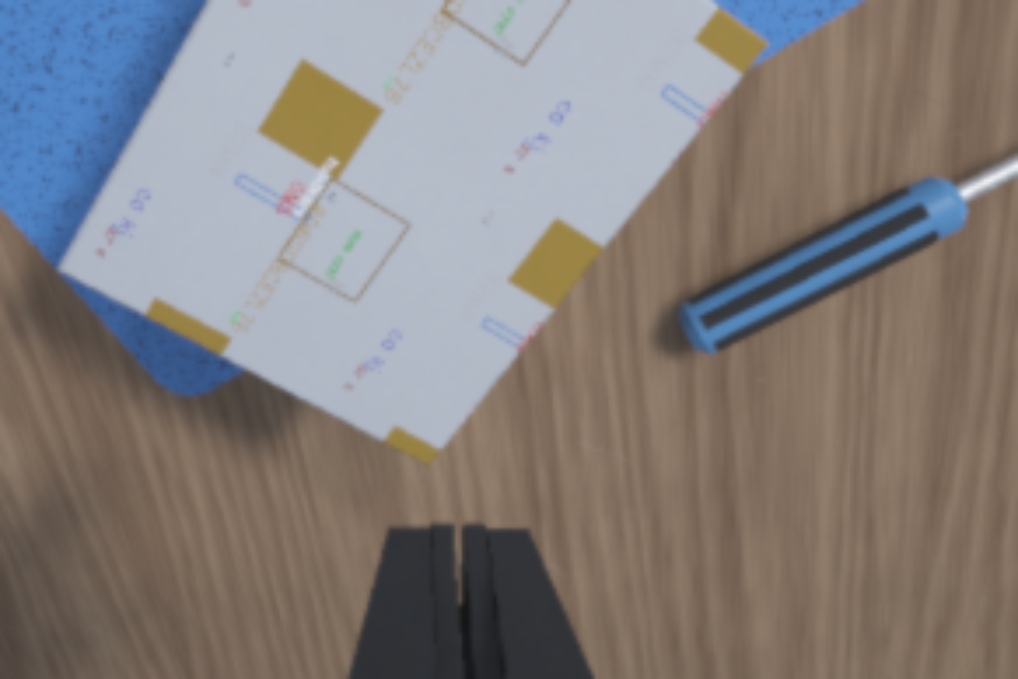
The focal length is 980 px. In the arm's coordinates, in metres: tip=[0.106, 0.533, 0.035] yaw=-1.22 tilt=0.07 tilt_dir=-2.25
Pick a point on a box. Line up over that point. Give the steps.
Box: pixel (404, 120)
Going straight down, the gripper lands at: (419, 218)
Gap right in the image ~ -0.003 m
Gap up in the image ~ 0.018 m
Image right, in the arm's axes = (cos(yaw), sin(yaw)) = (cos(-1.22), sin(-1.22)) = (0.344, -0.939)
Image up, in the arm's axes = (-sin(yaw), cos(yaw)) = (0.939, 0.344)
Move = gap right * image right + gap up * image up = -0.003 * (0.344, -0.939) + 0.018 * (0.939, 0.344) = (0.016, 0.009) m
New position = tip + move = (0.106, 0.533) + (0.016, 0.009) = (0.122, 0.542) m
Length of the move = sqrt(0.016**2 + 0.009**2) = 0.018 m
Already lined up (within 0.02 m)? 0.018 < 0.02, so yes
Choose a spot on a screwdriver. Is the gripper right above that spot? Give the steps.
Screwdriver: pixel (858, 246)
Going straight down, the gripper lands at: (419, 218)
Gap right in the image ~ 0.121 m
Gap up in the image ~ -0.038 m
Image right, in the arm's axes = (cos(yaw), sin(yaw)) = (cos(-1.22), sin(-1.22)) = (0.344, -0.939)
Image up, in the arm's axes = (-sin(yaw), cos(yaw)) = (0.939, 0.344)
Move = gap right * image right + gap up * image up = 0.121 * (0.344, -0.939) + (-0.038) * (0.939, 0.344) = (0.006, -0.127) m
New position = tip + move = (0.106, 0.533) + (0.006, -0.127) = (0.112, 0.406) m
Length of the move = sqrt(0.006**2 + (-0.127)**2) = 0.127 m
Lined up (within 0.02 m)? 0.127 >= 0.02, so no
